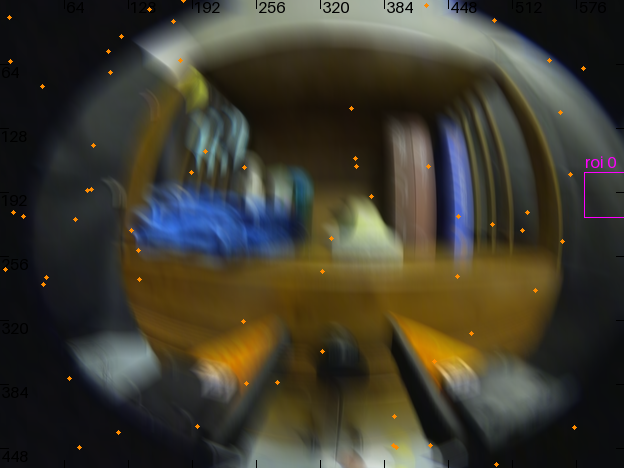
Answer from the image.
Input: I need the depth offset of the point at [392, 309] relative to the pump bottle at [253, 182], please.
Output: -284 millimeters.
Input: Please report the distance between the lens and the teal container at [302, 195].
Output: 415 millimeters.
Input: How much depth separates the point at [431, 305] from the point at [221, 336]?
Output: 24 millimeters.
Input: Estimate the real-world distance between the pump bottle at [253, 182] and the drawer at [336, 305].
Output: 363 millimeters.
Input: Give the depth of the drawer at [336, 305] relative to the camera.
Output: 149 millimeters.
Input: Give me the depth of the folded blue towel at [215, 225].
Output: 165 millimeters.
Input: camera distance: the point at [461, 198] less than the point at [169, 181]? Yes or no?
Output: Yes.
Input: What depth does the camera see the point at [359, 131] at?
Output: 501 millimeters.
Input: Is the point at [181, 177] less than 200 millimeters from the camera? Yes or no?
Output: No.
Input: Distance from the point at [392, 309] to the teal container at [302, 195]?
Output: 322 millimeters.
